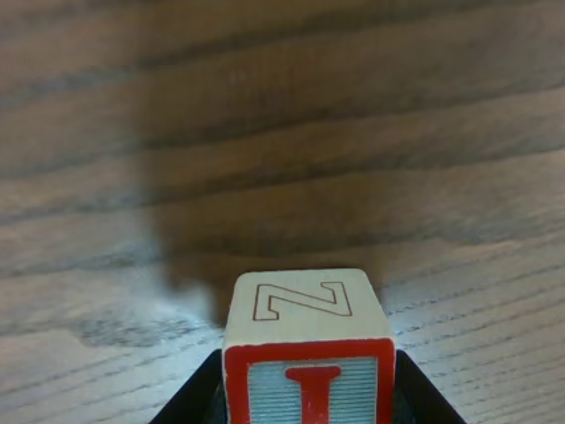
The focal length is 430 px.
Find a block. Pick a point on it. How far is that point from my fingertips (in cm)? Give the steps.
Where the fingertips would meet: pixel (302, 372), depth ≈ 9.5 cm
Block: pixel (310, 339), depth ≈ 7.3 cm
Ahead = object depth - fingertip depth = 7.3 - 9.5 = -2.2 cm
Right of the fingertips ≈ 0.2 cm
Down from the fingertips ≈ -1.3 cm
Distance = sqrt(ahead^2 + right^2 + down^2) = sqrt((-2.2)^2 + 0.2^2 + (-1.3)^2) = 2.6 cm
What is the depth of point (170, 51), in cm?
8.5
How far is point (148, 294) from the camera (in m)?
0.101
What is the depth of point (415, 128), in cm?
9.3
